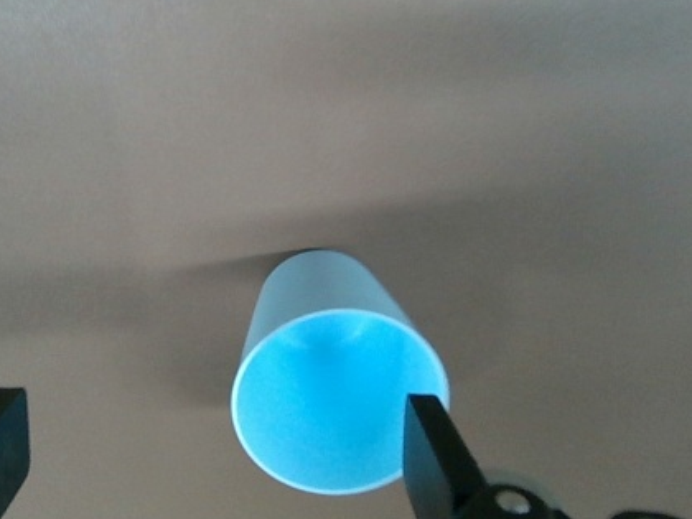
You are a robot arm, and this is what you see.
Q: lateral offset of the blue cup from the end effector's fingertips. I need it in meters. Number only. Use signs: + is left. -> -0.048
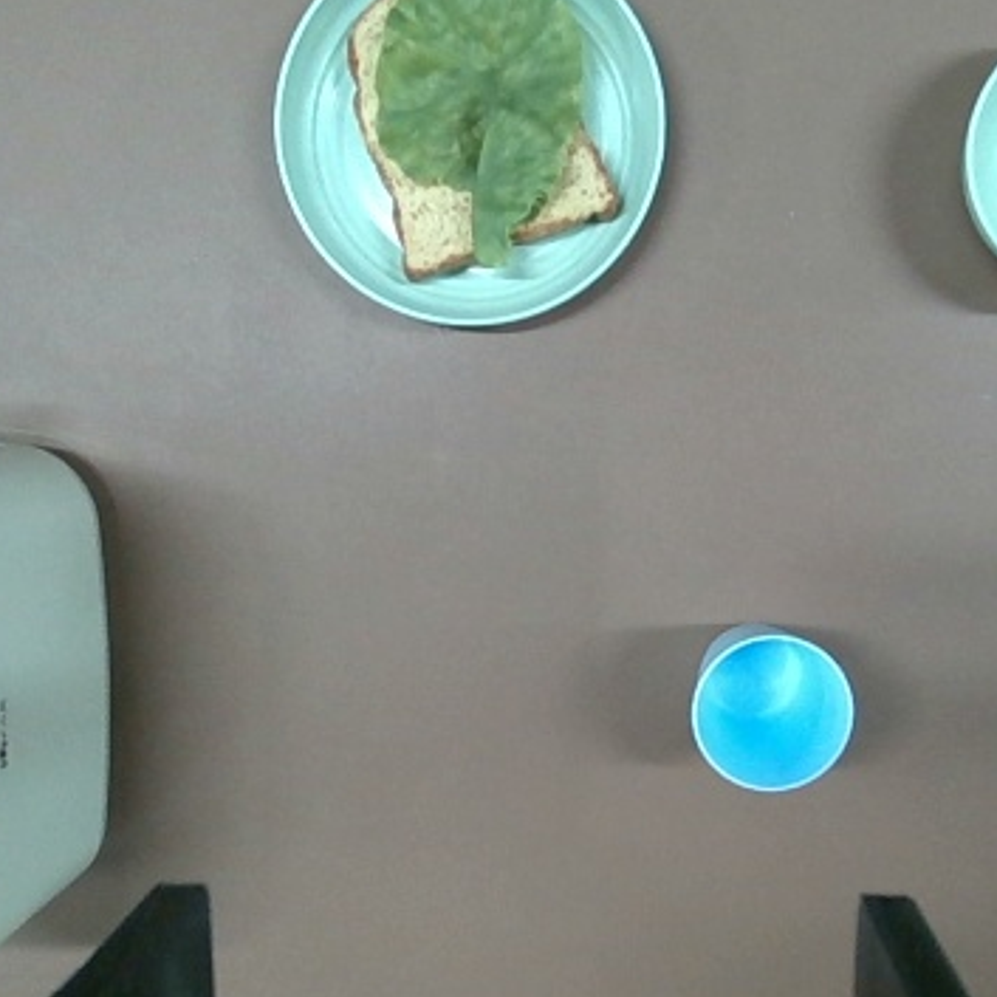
Q: lateral offset of the blue cup at pixel (775,699) from the end effector's fingertips. I need it in meters. Number only. Positive means left. -> -0.102
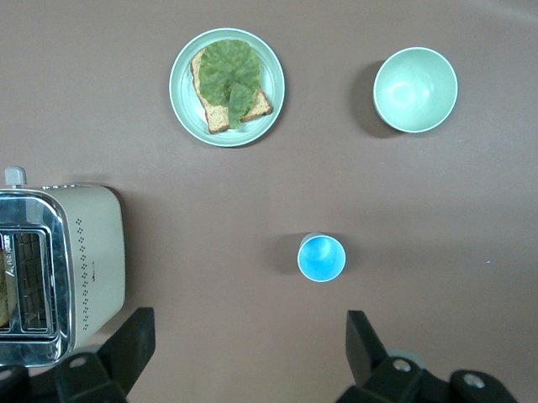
Q: lateral offset of the toaster from the end effector's fingertips. I need it in meters. Number only. Use signs: + is left. -> +0.275
